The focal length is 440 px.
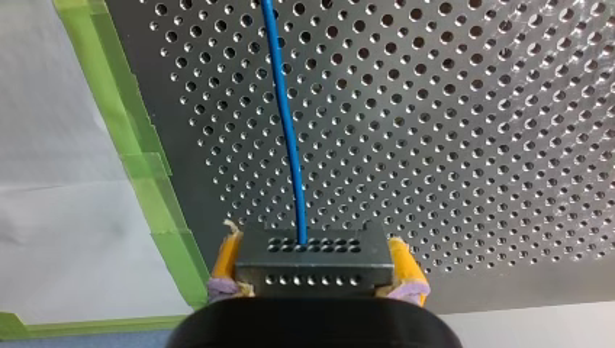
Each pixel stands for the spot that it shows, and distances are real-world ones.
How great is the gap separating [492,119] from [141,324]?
1.527ft

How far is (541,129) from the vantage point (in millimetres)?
349

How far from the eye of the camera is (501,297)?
458mm

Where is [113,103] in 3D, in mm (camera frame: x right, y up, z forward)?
(-164, 69, 369)

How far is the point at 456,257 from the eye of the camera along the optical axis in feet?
1.416

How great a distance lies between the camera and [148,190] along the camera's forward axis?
41.8 cm

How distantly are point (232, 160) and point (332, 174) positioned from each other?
9.1 centimetres

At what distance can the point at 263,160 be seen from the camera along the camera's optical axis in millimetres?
392

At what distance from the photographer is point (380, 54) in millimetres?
327

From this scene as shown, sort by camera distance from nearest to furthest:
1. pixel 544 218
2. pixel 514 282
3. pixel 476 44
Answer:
pixel 476 44, pixel 544 218, pixel 514 282

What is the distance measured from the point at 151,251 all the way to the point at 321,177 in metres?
0.208

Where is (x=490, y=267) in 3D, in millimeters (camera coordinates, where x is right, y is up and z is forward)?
(181, -81, 435)

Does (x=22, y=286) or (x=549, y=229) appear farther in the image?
(x=22, y=286)

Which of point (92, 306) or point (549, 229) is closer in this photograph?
point (549, 229)

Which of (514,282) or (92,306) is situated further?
(92,306)

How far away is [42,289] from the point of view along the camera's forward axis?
52.5cm

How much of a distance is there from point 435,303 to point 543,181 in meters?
0.173

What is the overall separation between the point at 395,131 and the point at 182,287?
298mm

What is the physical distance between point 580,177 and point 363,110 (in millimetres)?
198

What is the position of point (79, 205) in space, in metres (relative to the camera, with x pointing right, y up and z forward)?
(-0.232, -0.019, 0.442)

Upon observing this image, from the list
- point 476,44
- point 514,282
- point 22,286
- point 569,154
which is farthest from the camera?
point 22,286

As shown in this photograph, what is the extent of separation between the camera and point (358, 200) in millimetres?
403

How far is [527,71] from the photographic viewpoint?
1.066 ft
